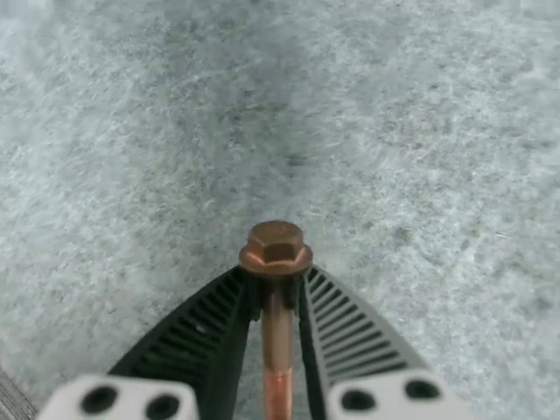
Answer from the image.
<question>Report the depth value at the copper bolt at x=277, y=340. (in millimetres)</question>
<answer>128 millimetres</answer>
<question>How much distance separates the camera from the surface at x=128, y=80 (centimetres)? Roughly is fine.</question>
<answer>19 centimetres</answer>
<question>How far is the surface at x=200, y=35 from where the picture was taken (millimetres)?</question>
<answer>184 millimetres</answer>
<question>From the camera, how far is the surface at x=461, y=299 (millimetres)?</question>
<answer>173 millimetres</answer>
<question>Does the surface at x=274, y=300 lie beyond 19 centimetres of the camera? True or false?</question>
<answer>False</answer>
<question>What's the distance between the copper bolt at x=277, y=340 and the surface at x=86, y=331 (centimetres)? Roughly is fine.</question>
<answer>11 centimetres</answer>
